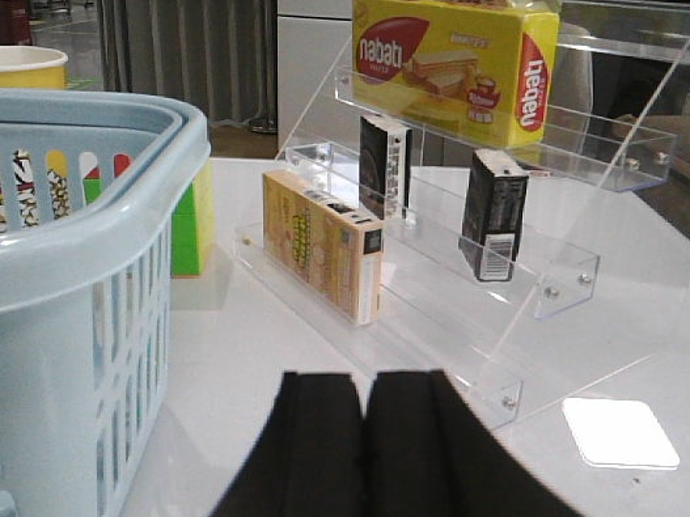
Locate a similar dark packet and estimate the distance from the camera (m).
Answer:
[382, 162], 0.498 m

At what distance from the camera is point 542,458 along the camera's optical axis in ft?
1.267

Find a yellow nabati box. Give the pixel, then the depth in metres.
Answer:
(454, 56), 0.475 metres

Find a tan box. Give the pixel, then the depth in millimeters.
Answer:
[324, 262], 517 millimeters

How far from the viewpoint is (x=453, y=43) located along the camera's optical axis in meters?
0.473

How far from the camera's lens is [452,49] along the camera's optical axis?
47.5 centimetres

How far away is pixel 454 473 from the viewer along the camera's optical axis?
84 mm

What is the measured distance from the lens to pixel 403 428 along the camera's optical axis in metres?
0.098

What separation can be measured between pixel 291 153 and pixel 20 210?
26.4 centimetres

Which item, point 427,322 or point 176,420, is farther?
point 427,322

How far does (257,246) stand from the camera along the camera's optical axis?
61.5cm

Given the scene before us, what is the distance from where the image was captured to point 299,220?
539 mm

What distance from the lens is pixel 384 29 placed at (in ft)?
1.747

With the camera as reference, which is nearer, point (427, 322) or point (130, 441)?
point (130, 441)

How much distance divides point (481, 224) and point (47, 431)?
0.896 feet

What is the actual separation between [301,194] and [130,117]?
18.3 cm

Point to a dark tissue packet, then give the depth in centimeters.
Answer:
(494,215), 40.4 centimeters

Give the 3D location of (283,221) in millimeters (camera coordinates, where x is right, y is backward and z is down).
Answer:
(-54, -564, -32)

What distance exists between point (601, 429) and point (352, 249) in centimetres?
20.6

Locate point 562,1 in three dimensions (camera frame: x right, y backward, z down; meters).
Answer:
(0.158, -0.468, -0.187)

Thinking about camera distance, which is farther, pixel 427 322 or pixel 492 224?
pixel 427 322
